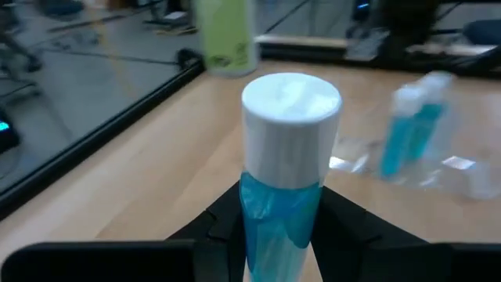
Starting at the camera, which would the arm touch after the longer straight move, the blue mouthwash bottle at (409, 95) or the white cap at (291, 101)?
the blue mouthwash bottle
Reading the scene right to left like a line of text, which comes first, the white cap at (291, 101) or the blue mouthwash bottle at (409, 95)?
the blue mouthwash bottle
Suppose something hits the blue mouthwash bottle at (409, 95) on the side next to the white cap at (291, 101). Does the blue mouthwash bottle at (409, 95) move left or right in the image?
right
